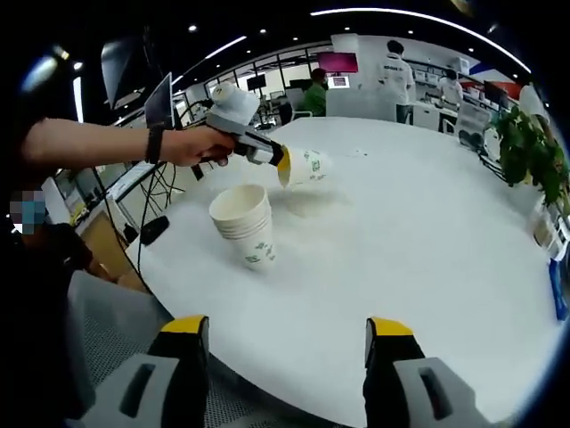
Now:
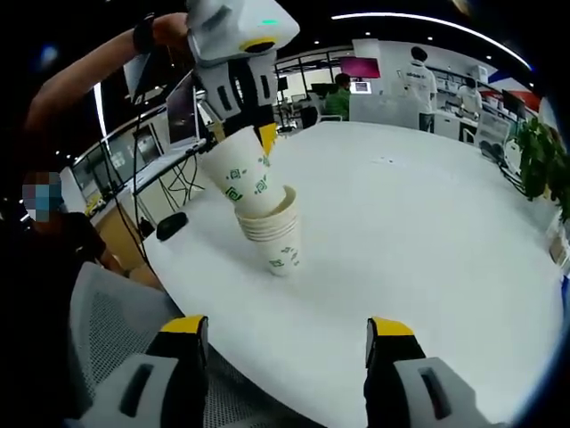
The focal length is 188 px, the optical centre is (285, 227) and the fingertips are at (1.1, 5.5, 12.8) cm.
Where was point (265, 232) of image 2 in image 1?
[240, 229]
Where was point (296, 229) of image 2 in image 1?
[268, 225]
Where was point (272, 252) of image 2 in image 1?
[248, 249]
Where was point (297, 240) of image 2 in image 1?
[270, 235]
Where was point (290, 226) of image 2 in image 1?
[263, 222]
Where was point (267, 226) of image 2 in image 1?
[241, 224]
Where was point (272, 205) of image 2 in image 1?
[244, 203]
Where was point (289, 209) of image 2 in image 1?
[260, 205]
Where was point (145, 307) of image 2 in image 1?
[135, 311]
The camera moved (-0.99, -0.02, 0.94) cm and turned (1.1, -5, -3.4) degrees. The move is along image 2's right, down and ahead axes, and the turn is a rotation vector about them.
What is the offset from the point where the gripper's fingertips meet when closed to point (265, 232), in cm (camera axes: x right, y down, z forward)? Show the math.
Same point in image 1: (240, 229)
Lens distortion: small
Corrected for the turn = (240, 229) rotated by (-1.1, 5, 3.4) degrees = (257, 230)
Shift in x = 257 − 265 = -8 px, too small to triangulate
Estimated depth ≈ 20.6 cm
Right of the camera = (x − centre x) × depth ÷ focal length = (265 − 285) × 20.6 ÷ 188 = -2.2 cm
Down from the camera = (y − centre y) × depth ÷ focal length = (232 − 227) × 20.6 ÷ 188 = 0.5 cm
From the fingertips = (right, down, depth) − fingertips = (-2.2, 0.5, 20.6) − (1.1, 5.5, 12.8) = (-3.3, -5.0, 7.8) cm
Is that point where the fingertips would close? no
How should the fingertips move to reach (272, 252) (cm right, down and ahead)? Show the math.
Same point in image 1: (248, 249)
Lens distortion: small
Corrected for the turn = (248, 249) rotated by (-1.1, 5, 3.4) degrees = (263, 251)
Shift in x = 263 − 272 = -9 px, too small to triangulate
Estimated depth ≈ 22.9 cm
Right of the camera = (x − centre x) × depth ÷ focal length = (272 − 285) × 22.9 ÷ 188 = -1.6 cm
Down from the camera = (y − centre y) × depth ÷ focal length = (252 − 227) × 22.9 ÷ 188 = 3.0 cm
From the fingertips = (right, down, depth) − fingertips = (-1.6, 3.0, 22.9) − (1.1, 5.5, 12.8) = (-2.7, -2.5, 10.1) cm
Is that point where the fingertips would close? no
